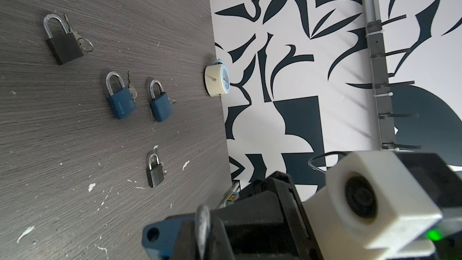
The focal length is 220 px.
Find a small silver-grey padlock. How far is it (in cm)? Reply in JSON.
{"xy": [155, 173], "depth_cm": 37.6}
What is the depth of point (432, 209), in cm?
8.3
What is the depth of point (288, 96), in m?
0.704
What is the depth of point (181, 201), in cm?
45.5
